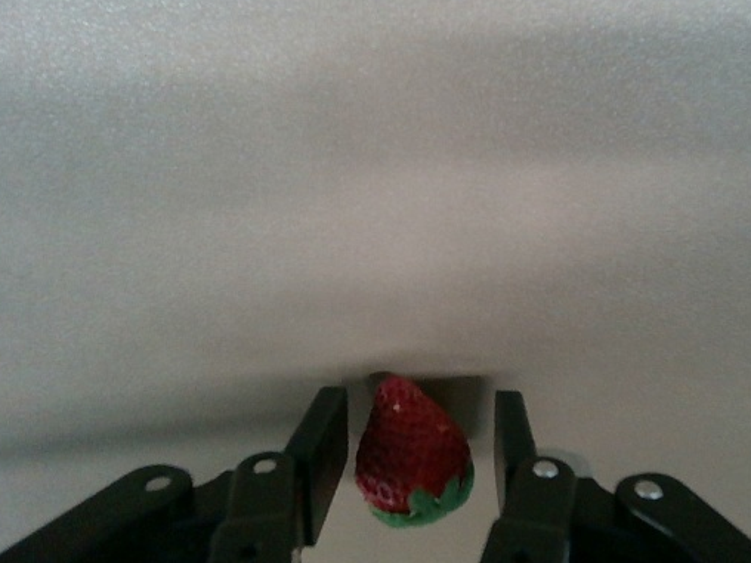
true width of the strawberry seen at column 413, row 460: 2.9 cm
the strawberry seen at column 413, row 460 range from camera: 13.6 cm
